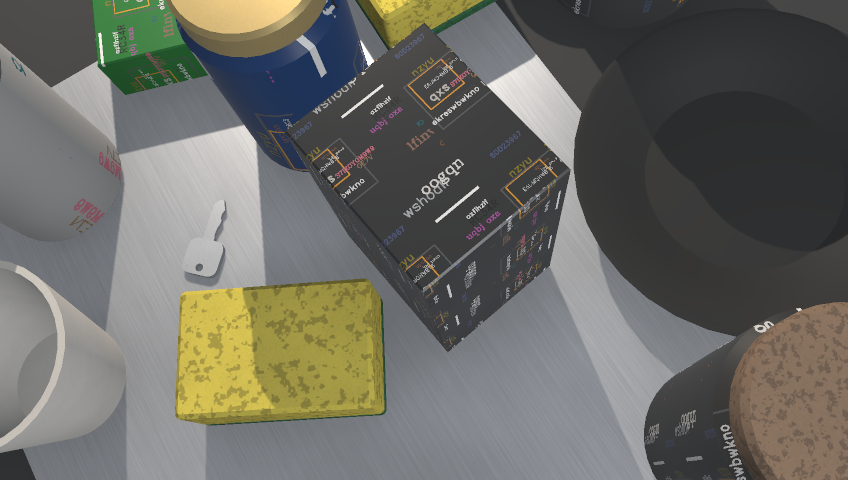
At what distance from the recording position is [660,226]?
37.0cm

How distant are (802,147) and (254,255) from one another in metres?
0.273

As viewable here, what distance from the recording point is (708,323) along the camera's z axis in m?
0.338

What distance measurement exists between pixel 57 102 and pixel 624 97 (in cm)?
26.5

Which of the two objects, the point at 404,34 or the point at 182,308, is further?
the point at 404,34

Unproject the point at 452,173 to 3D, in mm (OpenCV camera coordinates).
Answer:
(10, -22, 262)

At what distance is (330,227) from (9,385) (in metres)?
0.170

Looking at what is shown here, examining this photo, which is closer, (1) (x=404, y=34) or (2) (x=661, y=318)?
(2) (x=661, y=318)

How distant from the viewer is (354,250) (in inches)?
15.20

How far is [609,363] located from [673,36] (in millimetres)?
163

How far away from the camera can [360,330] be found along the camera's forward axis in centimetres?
33.4

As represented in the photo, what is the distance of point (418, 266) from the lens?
25.3 centimetres

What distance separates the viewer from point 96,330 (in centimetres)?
35.3

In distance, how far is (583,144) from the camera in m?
0.369

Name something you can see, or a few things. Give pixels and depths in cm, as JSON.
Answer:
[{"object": "plate", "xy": [722, 166], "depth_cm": 37.7}, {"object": "box", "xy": [436, 183], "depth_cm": 26.1}]

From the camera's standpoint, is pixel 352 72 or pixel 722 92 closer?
pixel 352 72

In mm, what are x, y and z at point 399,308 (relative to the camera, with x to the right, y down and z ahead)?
(-12, 33, 375)

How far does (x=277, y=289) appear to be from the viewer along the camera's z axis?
0.343m
